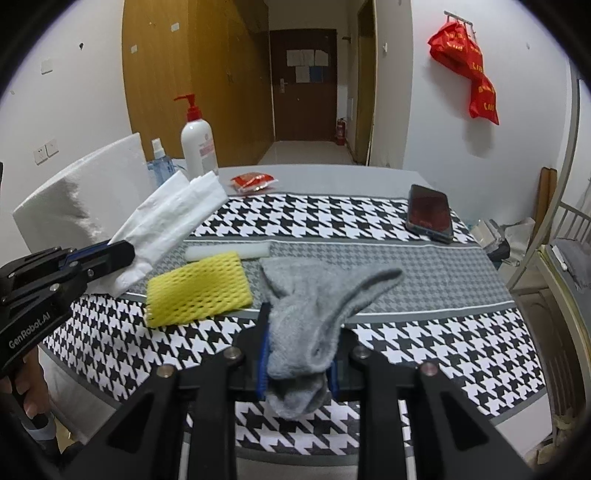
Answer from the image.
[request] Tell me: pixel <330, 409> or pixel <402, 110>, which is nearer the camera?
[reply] pixel <330, 409>
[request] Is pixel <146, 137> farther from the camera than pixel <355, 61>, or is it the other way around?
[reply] pixel <355, 61>
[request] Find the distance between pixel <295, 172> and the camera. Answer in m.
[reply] 0.460
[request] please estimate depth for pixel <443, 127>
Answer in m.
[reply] 0.941
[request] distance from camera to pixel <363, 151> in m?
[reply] 2.524
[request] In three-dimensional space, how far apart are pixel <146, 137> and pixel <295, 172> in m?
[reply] 1.482
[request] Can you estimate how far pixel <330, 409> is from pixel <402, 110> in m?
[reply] 1.442
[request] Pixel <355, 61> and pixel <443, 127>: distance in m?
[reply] 1.930
